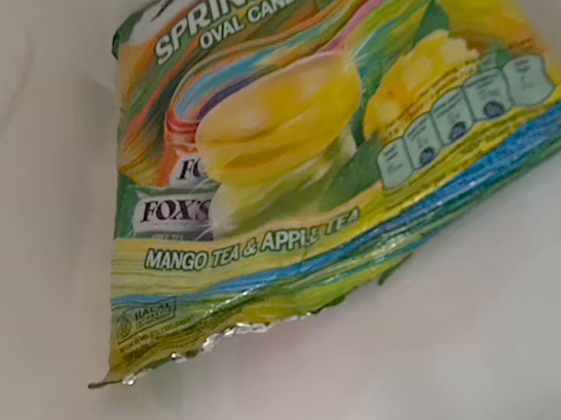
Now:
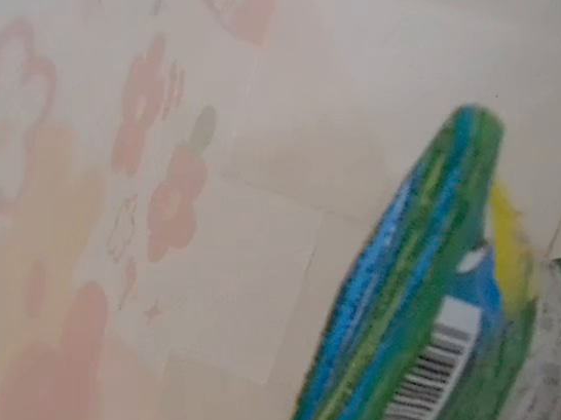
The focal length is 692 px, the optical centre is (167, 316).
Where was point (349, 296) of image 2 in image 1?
moved
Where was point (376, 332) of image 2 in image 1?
moved
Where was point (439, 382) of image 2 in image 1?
moved
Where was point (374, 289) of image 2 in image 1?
moved
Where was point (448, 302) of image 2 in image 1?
moved
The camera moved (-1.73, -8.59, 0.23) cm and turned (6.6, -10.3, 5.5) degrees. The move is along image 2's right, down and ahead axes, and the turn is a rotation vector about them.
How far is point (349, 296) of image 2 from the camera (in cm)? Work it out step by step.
Match in image 1: it moved, so can't triangulate
Depth ~ 9.3 cm
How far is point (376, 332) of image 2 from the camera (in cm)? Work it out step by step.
Match in image 1: it moved, so can't triangulate
Depth ~ 8.9 cm
